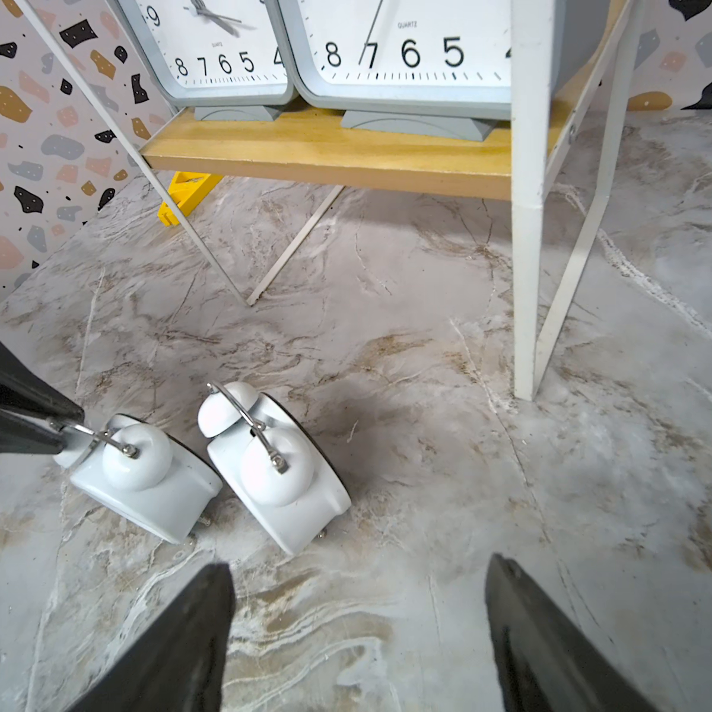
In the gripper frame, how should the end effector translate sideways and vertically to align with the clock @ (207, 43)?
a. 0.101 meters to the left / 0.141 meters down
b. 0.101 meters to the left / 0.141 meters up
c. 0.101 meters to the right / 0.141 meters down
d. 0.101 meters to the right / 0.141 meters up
b
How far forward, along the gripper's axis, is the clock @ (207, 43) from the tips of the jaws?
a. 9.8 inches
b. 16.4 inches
a
